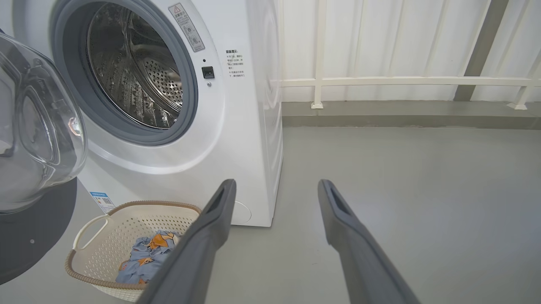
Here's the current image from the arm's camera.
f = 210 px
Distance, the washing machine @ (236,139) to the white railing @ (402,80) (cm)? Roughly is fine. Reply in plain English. Straight-line distance, the washing machine @ (236,139) to the white railing @ (402,80): 106 centimeters.
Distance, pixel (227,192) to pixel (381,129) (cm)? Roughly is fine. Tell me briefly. Straight-line distance, pixel (227,192) to pixel (381,129): 117 centimeters.
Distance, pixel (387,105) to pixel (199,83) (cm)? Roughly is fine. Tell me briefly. Straight-line distance, pixel (387,105) to pixel (199,83): 114 centimeters.
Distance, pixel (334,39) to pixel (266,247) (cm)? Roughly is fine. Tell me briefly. Straight-line distance, pixel (334,39) to pixel (266,247): 106 centimeters.
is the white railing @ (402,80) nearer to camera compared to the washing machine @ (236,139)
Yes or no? No.
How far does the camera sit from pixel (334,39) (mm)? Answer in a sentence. The camera sees pixel (334,39) at a depth of 1093 millimeters.
